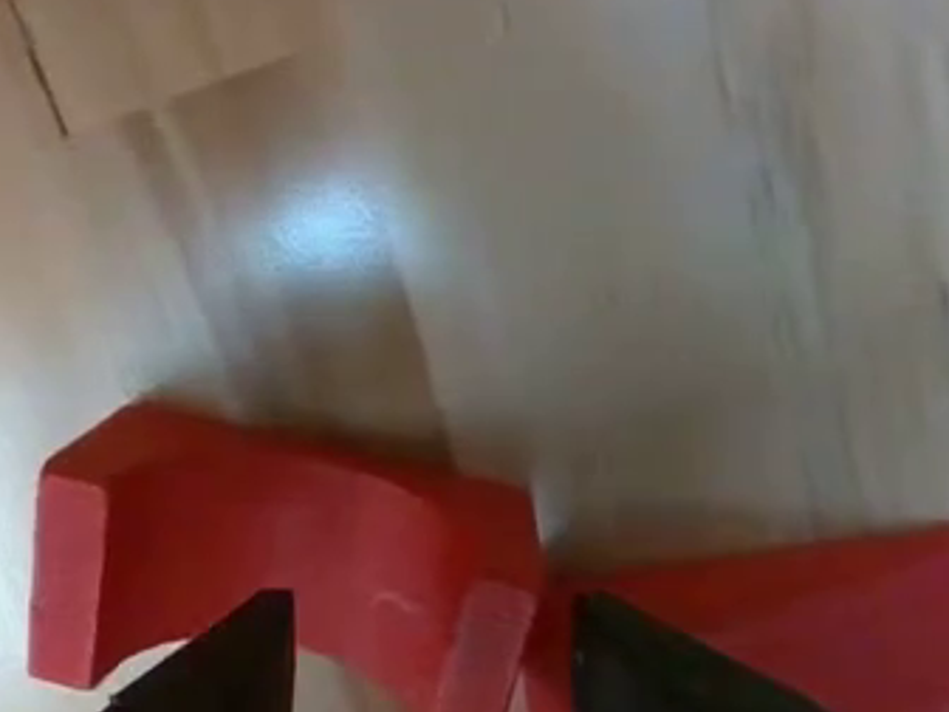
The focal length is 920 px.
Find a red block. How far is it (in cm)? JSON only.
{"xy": [204, 509], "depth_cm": 11.4}
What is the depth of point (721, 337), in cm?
11.9
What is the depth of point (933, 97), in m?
0.11
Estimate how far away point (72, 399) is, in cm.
13.1
